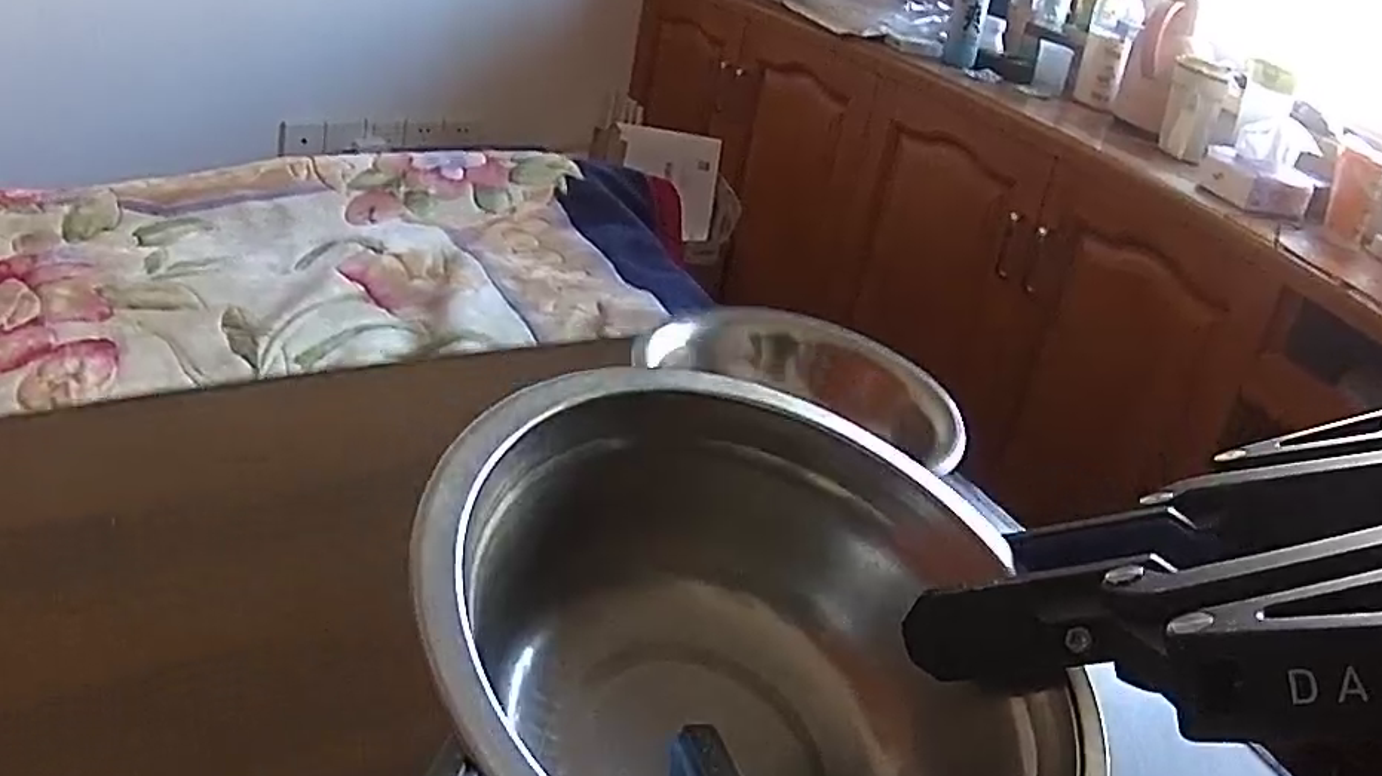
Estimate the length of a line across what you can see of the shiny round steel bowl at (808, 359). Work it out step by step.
Physical size ~ 12.5 cm
Edge pixels: (669, 322), (963, 425)
Size in pixels = sqrt((963 - 669)**2 + (425 - 322)**2) = 312 px
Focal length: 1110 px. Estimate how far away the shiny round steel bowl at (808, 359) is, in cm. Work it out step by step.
Depth = focal length * physical size / size in pixels = 1110 * 12.5 / 312 = 44.5 cm
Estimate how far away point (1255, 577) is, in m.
0.147
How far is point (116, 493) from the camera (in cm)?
36.9
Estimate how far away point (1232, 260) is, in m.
1.145
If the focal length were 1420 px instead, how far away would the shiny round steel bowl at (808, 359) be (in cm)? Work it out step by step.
Depth = focal length * physical size / size in pixels = 1420 * 12.5 / 312 = 56.9 cm
